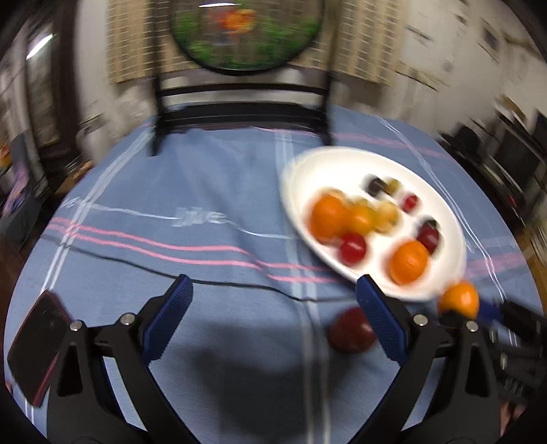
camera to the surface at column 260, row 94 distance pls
92.6 cm.
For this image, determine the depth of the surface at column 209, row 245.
19.8 cm.
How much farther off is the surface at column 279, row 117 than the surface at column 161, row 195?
13.9 cm.
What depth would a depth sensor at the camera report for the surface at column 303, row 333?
14.9 cm.
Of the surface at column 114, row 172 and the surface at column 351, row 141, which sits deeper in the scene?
The surface at column 351, row 141.
